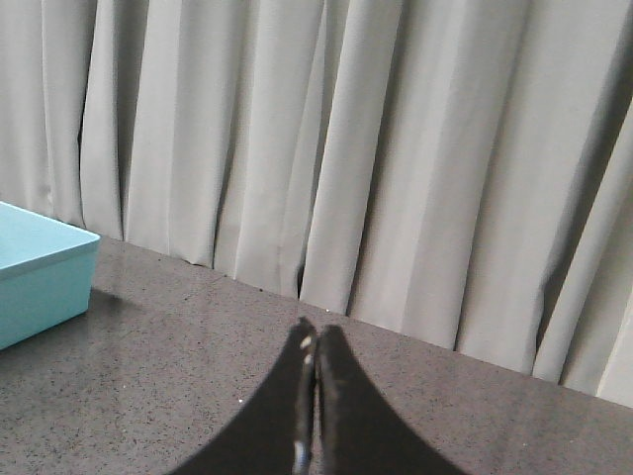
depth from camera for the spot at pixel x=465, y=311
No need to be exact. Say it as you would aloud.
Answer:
Twenty-seven inches
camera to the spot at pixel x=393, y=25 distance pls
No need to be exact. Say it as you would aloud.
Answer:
Twenty-five inches
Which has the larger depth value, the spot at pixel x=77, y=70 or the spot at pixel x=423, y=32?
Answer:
The spot at pixel x=77, y=70
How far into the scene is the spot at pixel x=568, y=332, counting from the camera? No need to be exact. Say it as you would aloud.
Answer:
Twenty-five inches
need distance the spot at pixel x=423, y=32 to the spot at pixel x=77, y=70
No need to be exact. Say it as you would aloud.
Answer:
Twenty-two inches
